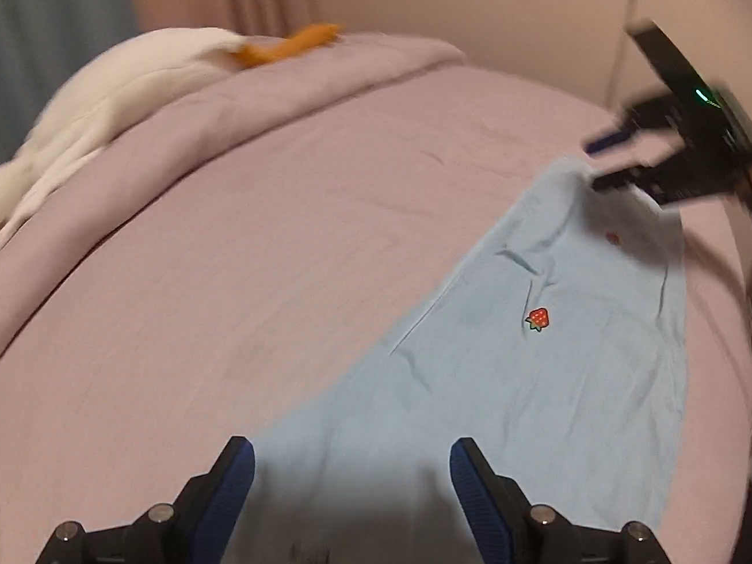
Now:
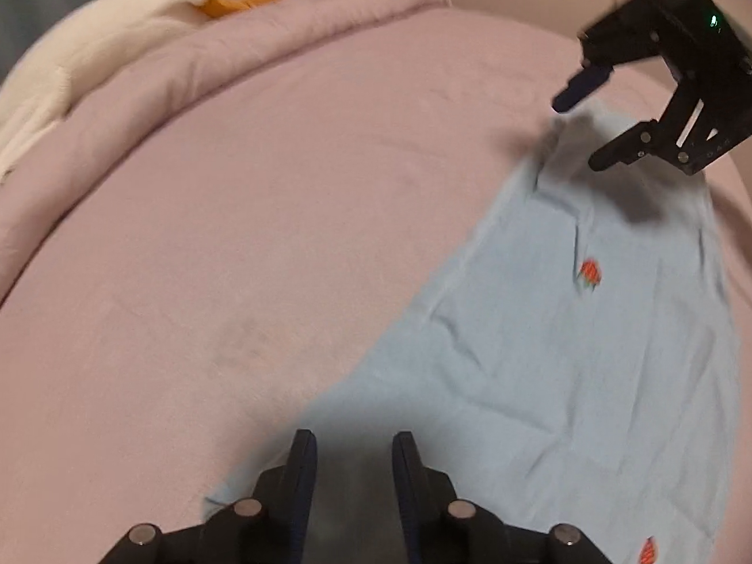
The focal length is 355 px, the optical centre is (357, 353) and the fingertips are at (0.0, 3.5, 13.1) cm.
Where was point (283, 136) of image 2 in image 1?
[299, 193]
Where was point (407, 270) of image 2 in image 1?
[380, 314]
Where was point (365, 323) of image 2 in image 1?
[341, 353]
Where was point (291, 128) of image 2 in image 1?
[307, 186]
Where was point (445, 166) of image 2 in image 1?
[427, 228]
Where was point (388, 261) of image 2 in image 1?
[367, 306]
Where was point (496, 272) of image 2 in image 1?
[454, 317]
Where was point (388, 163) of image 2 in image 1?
[380, 223]
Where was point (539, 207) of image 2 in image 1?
[501, 265]
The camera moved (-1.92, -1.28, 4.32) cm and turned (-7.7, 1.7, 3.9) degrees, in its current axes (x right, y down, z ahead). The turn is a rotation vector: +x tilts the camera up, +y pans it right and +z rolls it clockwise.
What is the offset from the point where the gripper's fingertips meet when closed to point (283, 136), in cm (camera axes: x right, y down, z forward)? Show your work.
Match in image 1: (299, 193)
Lens distortion: too large to triangulate
Estimated depth ≈ 24.5 cm
Right of the camera ≈ -6.0 cm
Down from the camera ≈ -17.7 cm
Offset = (right, down, depth) − fingertips = (-6.0, -17.7, 24.5) − (0.0, 3.5, 13.1) = (-6.0, -21.2, 11.4) cm
Between the fingers? no
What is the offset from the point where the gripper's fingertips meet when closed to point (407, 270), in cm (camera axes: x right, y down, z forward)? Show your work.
Match in image 1: (380, 314)
Lens distortion: small
Corrected for the turn = (380, 314) rotated by (7.7, -1.7, -3.9) degrees = (365, 264)
Shift in x = 365 − 407 = -42 px
Pixels from centre = 365 − 357 = 8 px
Depth = (focal length × move right − pixels from centre × move ahead) / shift = (355 × (-1.92) − 8 × 4.32) / (-42) = (-681.6 − 34.56) / (-42) = -716.16 / (-42) = 17.1 cm
Right of the camera = (x − centre x) × depth / focal length = (407 − 357) × 17.1 / 355 = 2.4 cm
Down from the camera = (y − centre y) × depth / focal length = (270 − 353) × 17.1 / 355 = -4.0 cm
Offset = (right, down, depth) − fingertips = (2.4, -4.0, 17.1) − (0.0, 3.5, 13.1) = (2.4, -7.5, 4.0) cm
Between the fingers? no
